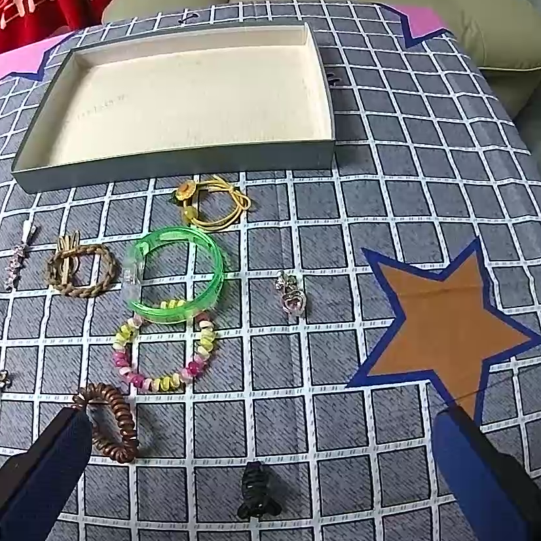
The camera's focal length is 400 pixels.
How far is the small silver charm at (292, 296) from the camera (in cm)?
28.7
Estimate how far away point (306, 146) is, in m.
0.300
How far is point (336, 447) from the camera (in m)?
0.239
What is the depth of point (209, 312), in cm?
27.9
